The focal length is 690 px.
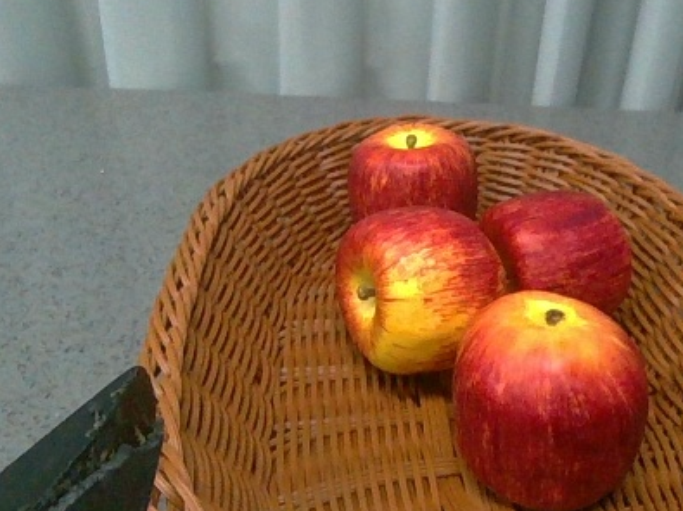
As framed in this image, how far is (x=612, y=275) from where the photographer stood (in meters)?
0.289

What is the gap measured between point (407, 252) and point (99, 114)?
43.1 centimetres

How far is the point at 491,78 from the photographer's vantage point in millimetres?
658

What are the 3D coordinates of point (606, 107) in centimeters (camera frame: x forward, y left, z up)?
(66.0, -25.9, 14.5)

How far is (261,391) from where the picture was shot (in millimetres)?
285

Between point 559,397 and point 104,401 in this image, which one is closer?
point 104,401

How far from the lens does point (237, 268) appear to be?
12.53 inches

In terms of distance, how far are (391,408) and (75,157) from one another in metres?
0.355

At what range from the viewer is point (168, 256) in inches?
16.21

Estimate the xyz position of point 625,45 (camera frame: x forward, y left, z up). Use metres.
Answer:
(0.634, -0.269, 0.199)

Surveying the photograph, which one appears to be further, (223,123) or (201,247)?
(223,123)

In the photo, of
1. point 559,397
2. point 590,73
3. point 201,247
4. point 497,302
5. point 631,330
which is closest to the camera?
point 559,397

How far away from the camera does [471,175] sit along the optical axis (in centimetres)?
35.5

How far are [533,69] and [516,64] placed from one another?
1.7cm

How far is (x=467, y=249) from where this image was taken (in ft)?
0.881

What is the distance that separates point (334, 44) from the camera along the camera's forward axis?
63.3cm

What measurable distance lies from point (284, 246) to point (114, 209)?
0.151 metres

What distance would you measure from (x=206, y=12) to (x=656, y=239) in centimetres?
48.6

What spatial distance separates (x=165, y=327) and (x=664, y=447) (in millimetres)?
198

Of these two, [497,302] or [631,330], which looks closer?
[497,302]

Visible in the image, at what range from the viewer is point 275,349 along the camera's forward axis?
31.5cm

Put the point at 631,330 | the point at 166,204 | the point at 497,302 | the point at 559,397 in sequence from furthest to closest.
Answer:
the point at 166,204, the point at 631,330, the point at 497,302, the point at 559,397

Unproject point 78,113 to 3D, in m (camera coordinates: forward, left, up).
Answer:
(0.609, 0.230, 0.125)
